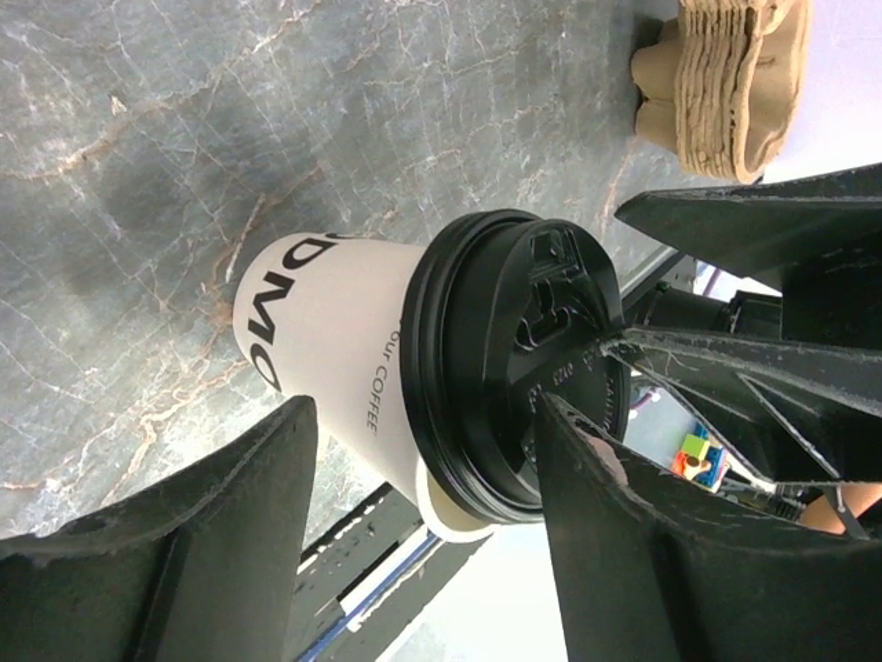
- Scanning the image from left to right, is the black lid passed before the paper cup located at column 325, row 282?
- no
- If the image were flipped vertically, which would be further left, the paper cup or the black lid?
- the paper cup
